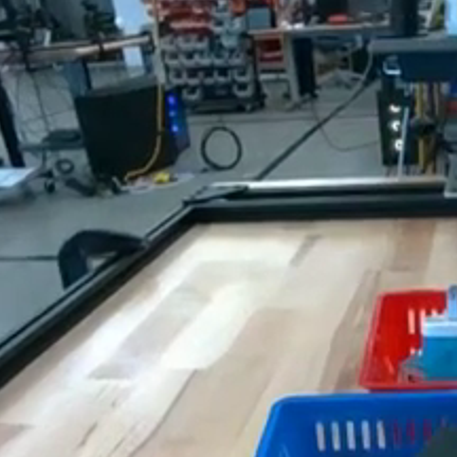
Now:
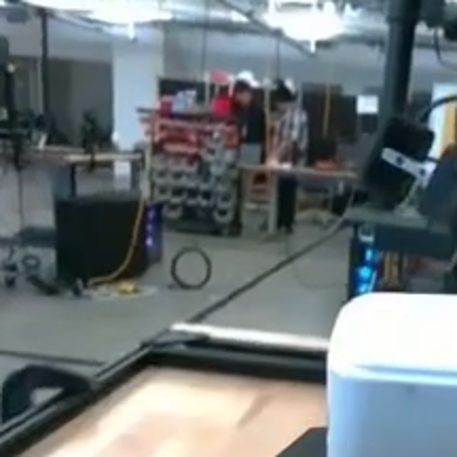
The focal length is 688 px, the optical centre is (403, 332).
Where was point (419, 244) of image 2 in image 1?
[449, 70]
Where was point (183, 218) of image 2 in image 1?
[203, 99]
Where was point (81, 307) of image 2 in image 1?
[122, 203]
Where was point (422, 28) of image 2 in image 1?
out of view
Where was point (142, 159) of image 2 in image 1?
[151, 42]
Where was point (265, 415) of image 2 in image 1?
[315, 253]
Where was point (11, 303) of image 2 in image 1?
[56, 209]
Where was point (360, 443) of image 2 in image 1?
moved
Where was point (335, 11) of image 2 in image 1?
out of view
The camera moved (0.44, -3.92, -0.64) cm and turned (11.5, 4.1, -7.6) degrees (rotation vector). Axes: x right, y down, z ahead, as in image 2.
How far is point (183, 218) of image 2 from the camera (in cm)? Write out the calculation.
Same point in image 1: (203, 99)
Lens distortion: small
Corrected for the turn = (203, 99) rotated by (-11.5, -4.1, 7.6) degrees = (183, 215)
Shift in y = 215 - 218 = -3 px, too small to triangulate
Depth by eye: about 526.7 cm
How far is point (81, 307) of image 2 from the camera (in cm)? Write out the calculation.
Same point in image 1: (122, 203)
Lens distortion: small
Corrected for the turn = (122, 203) rotated by (-11.5, -4.1, 7.6) degrees = (81, 301)
Shift in y = 301 - 307 = -6 px, too small to triangulate
Depth by eye: about 396.0 cm
